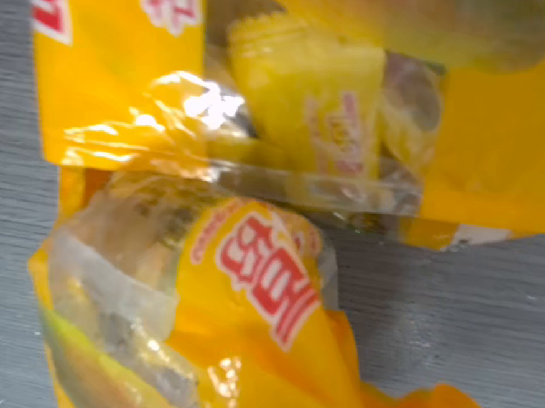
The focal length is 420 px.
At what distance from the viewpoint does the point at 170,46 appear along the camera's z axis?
3.51 inches

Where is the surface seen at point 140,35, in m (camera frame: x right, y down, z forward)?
(-0.026, -0.031, 0.090)

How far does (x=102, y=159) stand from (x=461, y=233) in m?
0.088

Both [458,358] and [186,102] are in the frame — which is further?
[458,358]

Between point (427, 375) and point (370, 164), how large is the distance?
115mm

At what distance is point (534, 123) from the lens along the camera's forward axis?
92 mm

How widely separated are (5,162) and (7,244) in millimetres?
37

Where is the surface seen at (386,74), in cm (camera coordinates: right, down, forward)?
(2.5, -2.6, 9.1)

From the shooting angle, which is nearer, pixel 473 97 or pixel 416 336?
pixel 473 97

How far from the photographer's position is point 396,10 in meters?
0.089

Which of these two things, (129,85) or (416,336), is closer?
(129,85)

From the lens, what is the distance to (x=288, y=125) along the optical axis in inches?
3.73

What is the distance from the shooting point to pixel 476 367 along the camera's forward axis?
16.2 cm

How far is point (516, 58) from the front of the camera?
9.1cm

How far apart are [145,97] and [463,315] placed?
0.447 ft

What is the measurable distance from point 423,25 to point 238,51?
0.039m

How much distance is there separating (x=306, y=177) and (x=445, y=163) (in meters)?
0.032

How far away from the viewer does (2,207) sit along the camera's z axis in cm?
19.6

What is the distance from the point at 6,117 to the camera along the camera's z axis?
0.597ft

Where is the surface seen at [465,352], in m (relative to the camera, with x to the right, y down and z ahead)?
(0.080, 0.058, 0.161)

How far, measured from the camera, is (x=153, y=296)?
8.2 centimetres
